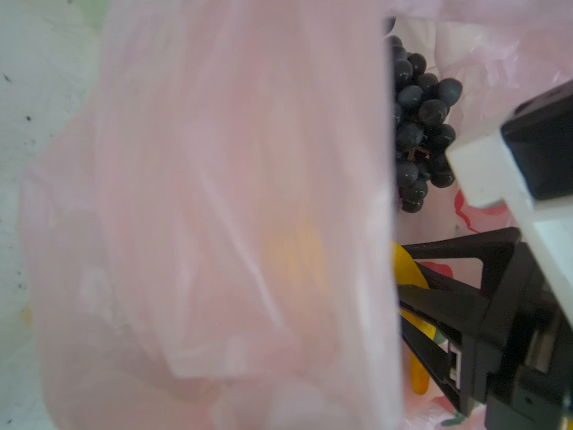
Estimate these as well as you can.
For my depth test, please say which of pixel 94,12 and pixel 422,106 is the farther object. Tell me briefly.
I think pixel 422,106.
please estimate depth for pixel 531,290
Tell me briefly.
Estimated at 11.6 cm.
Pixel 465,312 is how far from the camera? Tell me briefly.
The camera is 12.0 cm from pixel 465,312.
